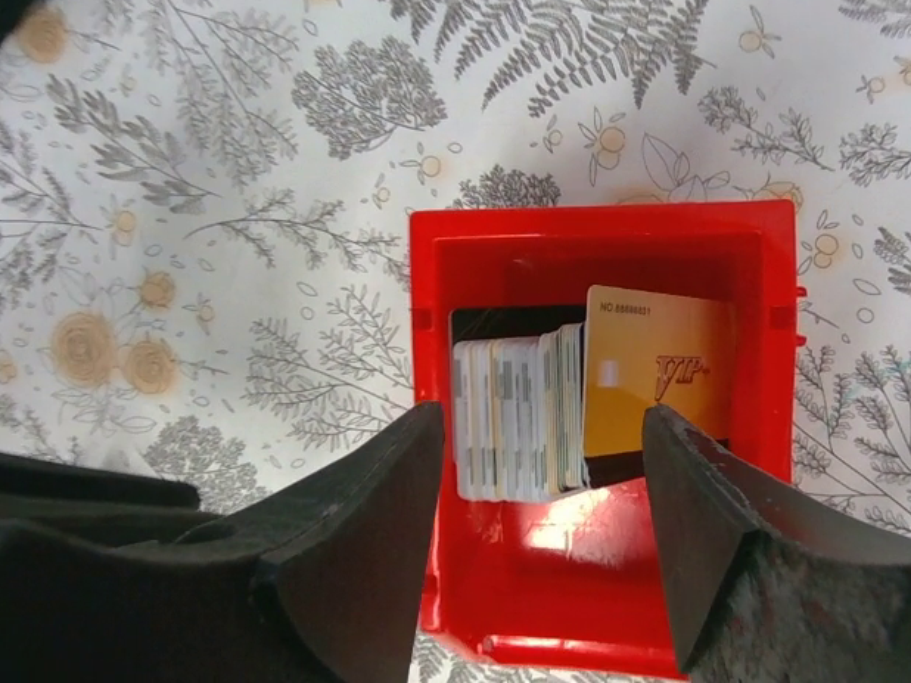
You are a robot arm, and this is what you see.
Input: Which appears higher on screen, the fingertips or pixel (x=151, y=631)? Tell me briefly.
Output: In the picture, the fingertips appear higher than pixel (x=151, y=631).
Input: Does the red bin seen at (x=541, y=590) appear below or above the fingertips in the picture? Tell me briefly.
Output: In the picture, the red bin seen at (x=541, y=590) is below the fingertips.
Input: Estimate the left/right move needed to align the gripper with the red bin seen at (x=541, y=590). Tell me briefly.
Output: Something like 0.001 meters to the left.
